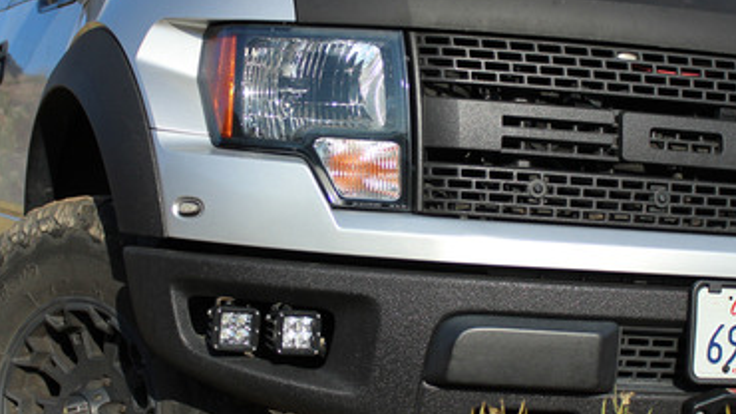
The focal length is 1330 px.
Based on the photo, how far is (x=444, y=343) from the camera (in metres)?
2.49

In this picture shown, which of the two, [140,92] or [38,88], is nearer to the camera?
[140,92]

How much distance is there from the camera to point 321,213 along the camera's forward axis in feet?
8.39

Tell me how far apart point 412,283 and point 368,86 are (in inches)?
16.5

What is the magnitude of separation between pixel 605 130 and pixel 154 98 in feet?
3.06

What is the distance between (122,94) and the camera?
9.43ft

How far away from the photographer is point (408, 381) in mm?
2510

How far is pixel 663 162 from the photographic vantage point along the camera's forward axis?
270 centimetres

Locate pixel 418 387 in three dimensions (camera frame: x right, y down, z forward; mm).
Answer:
(96, 341, 2515)

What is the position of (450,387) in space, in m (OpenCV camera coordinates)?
(0.16, 0.34, 2.52)

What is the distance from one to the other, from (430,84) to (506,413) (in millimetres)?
666

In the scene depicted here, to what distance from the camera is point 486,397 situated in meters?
2.52

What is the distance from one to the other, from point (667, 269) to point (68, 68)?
1533 millimetres

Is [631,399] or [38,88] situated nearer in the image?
[631,399]

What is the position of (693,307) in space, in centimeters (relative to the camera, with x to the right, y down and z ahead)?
(64, 20, 260)

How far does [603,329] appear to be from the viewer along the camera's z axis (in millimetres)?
2530

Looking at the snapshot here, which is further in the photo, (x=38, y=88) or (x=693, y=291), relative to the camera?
(x=38, y=88)

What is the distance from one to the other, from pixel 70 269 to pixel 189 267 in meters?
0.58

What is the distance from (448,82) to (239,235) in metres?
0.51

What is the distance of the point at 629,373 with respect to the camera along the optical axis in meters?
2.63

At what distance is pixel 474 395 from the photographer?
2518 millimetres
